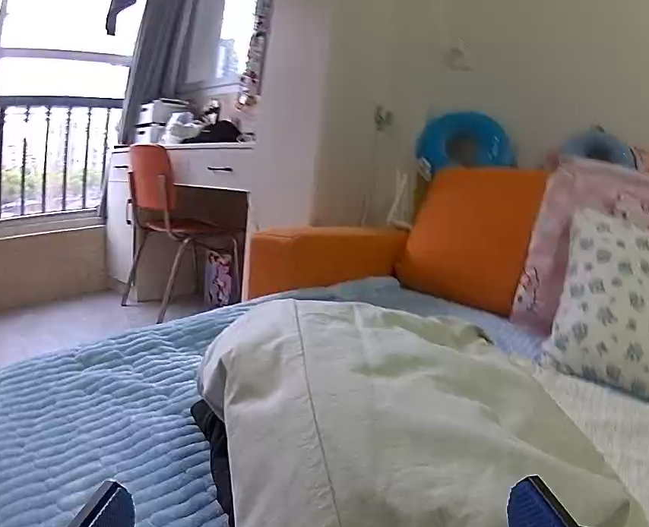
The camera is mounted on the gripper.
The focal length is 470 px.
Of pixel 236,23 and pixel 422,433, the one sitting further away is pixel 236,23.
The Euclidean distance from pixel 444,255 to pixel 102,143 measures 215 cm.
The camera sees pixel 637,332 at a depth of 75 cm.
From the viewpoint of this photo, pixel 492,159 is 142 cm away.
Comparing how far pixel 627,524 and pixel 444,255 are from the camera, the farther is pixel 444,255.
Pixel 102,143 sits 247 cm from the camera.
The distance from pixel 627,524 to pixel 236,23 is 278 cm.
